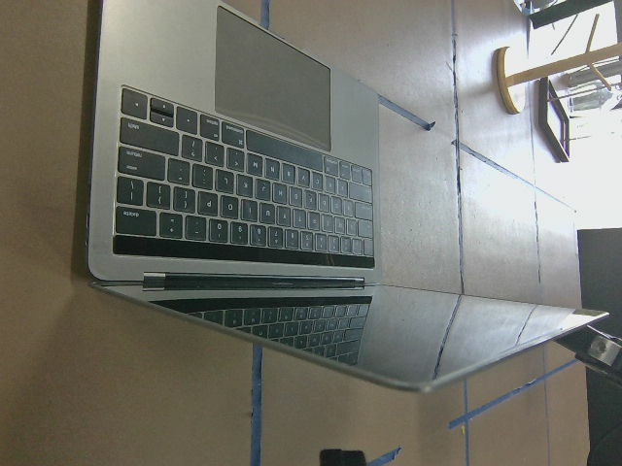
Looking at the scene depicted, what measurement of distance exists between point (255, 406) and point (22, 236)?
0.665 ft

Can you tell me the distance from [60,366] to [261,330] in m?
0.141

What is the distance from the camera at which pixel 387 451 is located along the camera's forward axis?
47.8 centimetres

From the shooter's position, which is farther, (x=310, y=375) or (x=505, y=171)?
(x=505, y=171)

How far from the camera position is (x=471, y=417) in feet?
2.114

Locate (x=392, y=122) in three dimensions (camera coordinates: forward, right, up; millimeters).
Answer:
(541, 96, 135)

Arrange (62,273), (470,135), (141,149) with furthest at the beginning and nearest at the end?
1. (470,135)
2. (141,149)
3. (62,273)

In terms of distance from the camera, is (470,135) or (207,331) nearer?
(207,331)

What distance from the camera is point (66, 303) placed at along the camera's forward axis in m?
0.251

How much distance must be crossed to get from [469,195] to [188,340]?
21.02 inches

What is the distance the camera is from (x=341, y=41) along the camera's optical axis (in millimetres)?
475

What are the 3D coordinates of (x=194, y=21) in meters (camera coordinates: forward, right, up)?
(0.323, -0.083, 0.153)

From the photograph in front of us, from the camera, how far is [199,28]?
32.5 cm

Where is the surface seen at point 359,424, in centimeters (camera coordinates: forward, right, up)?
(44.5, 4.7, -18.6)

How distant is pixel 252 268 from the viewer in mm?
344

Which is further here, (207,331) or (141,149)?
(207,331)

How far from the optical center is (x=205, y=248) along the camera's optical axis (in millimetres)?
313

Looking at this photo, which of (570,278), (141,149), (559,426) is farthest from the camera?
(570,278)

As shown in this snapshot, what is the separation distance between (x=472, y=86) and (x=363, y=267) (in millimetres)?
460

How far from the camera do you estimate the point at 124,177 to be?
0.894 feet

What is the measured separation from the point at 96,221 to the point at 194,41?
0.494ft

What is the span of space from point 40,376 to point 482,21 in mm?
869

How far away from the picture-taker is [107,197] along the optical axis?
0.864 ft
